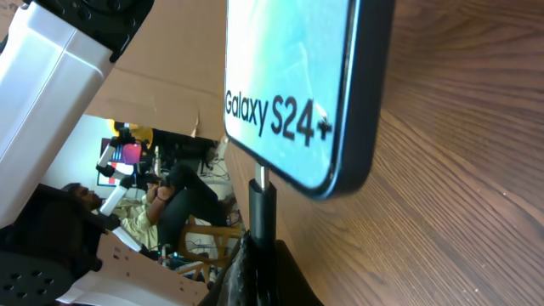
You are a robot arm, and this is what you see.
pixel column 437, row 77 minus pixel column 495, row 186 depth:
6.2 centimetres.
pixel column 27, row 253 to pixel column 47, row 77 straight line:
15.0 centimetres.
pixel column 27, row 253 distance from lens:
22.7 centimetres.
camera proximity pixel column 47, row 77 vs pixel column 67, row 221:
Pixel column 47, row 77.
